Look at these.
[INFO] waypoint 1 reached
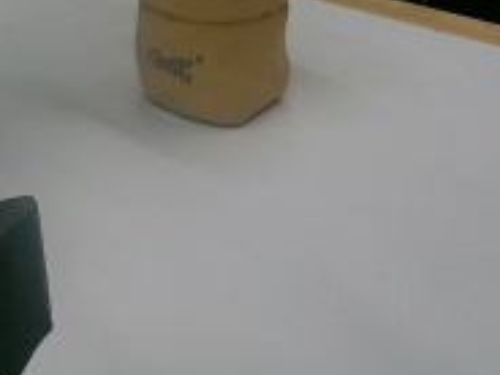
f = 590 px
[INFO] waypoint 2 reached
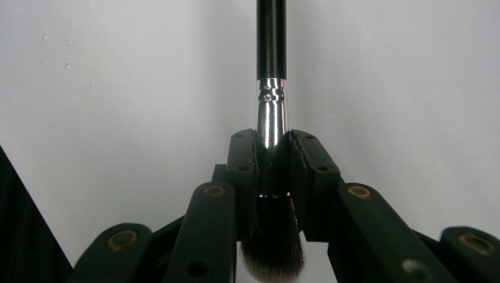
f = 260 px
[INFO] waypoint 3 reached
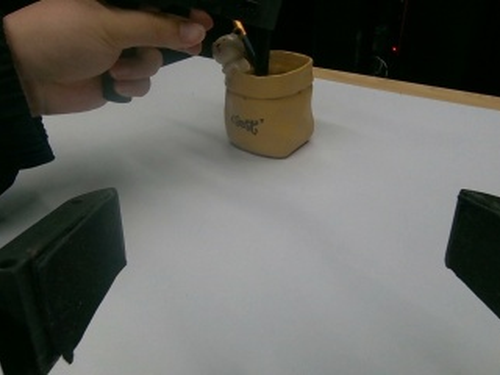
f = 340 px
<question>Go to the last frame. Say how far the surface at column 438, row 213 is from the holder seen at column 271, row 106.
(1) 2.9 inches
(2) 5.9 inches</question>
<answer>(2)</answer>
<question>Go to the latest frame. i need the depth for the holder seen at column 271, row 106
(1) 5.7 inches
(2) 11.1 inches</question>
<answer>(2)</answer>
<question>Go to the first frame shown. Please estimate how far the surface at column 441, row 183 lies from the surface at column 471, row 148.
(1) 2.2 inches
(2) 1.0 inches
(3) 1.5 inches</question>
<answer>(3)</answer>
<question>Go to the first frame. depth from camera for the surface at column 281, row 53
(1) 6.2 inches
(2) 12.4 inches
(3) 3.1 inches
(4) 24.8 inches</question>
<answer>(2)</answer>
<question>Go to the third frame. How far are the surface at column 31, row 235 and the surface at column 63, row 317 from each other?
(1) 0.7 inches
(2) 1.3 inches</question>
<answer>(1)</answer>
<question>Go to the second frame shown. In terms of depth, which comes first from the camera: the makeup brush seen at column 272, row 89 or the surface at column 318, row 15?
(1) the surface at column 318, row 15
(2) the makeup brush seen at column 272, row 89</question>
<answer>(2)</answer>
